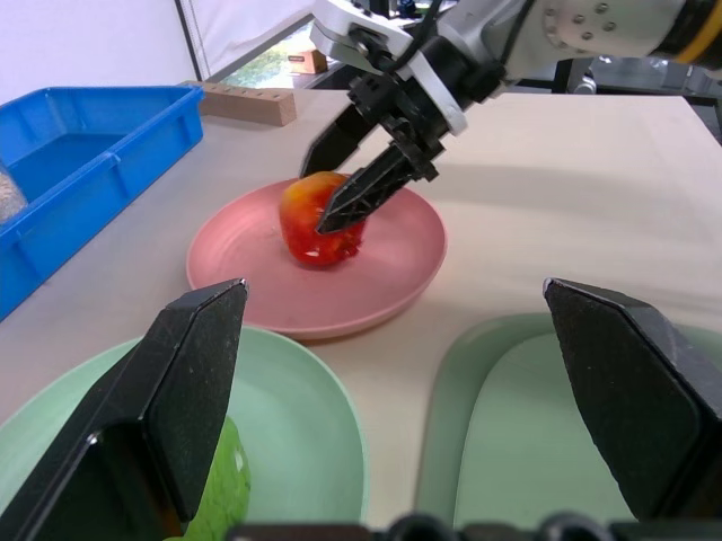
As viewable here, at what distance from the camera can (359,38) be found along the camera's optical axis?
0.245 metres

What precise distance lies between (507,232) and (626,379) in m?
0.295

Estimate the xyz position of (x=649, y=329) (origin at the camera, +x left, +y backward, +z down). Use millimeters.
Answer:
(-47, -71, 10)

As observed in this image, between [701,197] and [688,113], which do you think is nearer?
[701,197]

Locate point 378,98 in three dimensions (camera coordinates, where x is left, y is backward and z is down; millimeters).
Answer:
(-11, -264, -102)

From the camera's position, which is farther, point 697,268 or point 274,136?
point 274,136

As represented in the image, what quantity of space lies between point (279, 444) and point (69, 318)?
20.9cm

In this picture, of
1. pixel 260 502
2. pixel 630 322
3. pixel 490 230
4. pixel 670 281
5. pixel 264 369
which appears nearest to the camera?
pixel 630 322

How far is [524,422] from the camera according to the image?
0.732 feet

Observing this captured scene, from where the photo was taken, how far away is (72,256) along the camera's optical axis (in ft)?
1.258

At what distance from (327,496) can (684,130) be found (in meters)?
0.527

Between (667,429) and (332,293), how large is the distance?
24.8 centimetres

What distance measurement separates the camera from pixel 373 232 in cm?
35.7

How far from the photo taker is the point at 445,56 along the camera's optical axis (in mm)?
265

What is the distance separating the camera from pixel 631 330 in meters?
0.073

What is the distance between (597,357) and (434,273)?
0.680 feet

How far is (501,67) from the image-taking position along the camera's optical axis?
26.5cm

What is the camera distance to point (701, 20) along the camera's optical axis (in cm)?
22.8

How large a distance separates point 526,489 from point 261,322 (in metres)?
0.173

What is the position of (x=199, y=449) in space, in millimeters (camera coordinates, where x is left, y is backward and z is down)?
(27, -73, 30)

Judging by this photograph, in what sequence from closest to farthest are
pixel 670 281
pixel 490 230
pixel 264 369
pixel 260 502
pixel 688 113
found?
1. pixel 260 502
2. pixel 264 369
3. pixel 670 281
4. pixel 490 230
5. pixel 688 113

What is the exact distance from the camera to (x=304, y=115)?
58.9 centimetres

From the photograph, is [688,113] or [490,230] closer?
[490,230]
